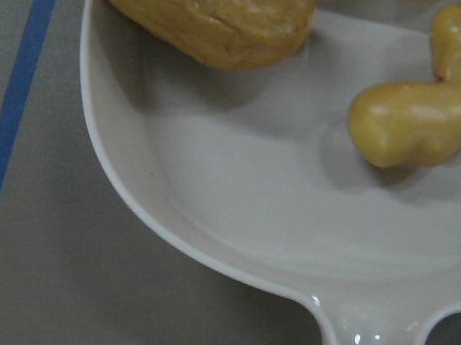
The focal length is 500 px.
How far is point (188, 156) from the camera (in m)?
0.218
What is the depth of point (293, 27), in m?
0.185
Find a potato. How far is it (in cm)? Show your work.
Location: (231, 14)
Endpoints: (125, 15), (311, 15)
Size in pixels = 311 - 125 = 186 px
Actual size ≈ 7.0 cm
Depth = focal length × actual size / size in pixels = 500 × 7.0 / 186 = 18.8 cm
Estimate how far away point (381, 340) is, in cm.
16.3
